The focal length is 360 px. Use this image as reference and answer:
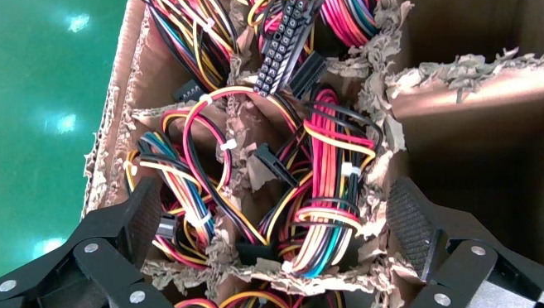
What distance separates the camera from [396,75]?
169 mm

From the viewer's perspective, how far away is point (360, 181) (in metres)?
0.167

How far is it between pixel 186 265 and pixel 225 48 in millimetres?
131

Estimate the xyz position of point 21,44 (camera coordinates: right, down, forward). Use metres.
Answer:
(-1.401, -0.613, 1.955)

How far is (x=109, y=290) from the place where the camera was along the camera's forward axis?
0.281 ft

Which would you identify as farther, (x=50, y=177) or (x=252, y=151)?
(x=50, y=177)

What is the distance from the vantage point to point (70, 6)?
191.2 centimetres

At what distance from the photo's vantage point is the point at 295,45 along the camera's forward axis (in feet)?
0.568

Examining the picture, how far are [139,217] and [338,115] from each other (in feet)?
0.309

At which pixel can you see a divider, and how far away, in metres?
[292,279], 0.166 metres

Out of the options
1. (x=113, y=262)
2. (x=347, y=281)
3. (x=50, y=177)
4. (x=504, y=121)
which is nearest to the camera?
(x=113, y=262)

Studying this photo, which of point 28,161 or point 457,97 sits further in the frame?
point 28,161

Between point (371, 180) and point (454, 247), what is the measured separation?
54mm

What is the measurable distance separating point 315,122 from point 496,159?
0.585 feet

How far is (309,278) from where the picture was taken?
0.163 meters

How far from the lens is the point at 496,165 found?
27.9 centimetres

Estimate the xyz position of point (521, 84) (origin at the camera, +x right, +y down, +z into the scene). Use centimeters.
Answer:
(10.6, -2.9, 15.9)

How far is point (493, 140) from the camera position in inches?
8.97
